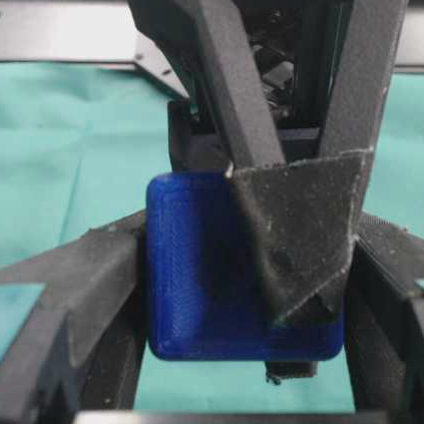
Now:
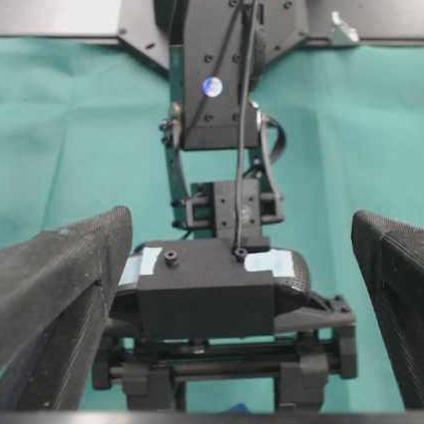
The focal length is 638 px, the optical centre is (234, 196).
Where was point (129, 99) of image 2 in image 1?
[145, 126]
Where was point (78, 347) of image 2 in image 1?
on the gripper
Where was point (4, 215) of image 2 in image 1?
[18, 243]
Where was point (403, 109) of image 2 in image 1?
[422, 138]
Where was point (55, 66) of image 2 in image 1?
[71, 91]
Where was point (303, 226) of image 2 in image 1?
hidden
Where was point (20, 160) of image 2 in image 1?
[35, 187]
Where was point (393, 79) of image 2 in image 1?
[412, 107]
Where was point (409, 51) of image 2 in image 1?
out of view
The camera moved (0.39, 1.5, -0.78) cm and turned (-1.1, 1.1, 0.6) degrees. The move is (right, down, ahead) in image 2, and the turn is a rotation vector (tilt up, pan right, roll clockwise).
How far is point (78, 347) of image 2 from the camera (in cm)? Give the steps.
Match in image 1: it moves with the camera, so can't triangulate
Depth by eye ≈ 13.2 cm
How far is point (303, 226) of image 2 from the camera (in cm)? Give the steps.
Match in image 1: hidden, so can't triangulate
Depth by eye ≈ 53.9 cm
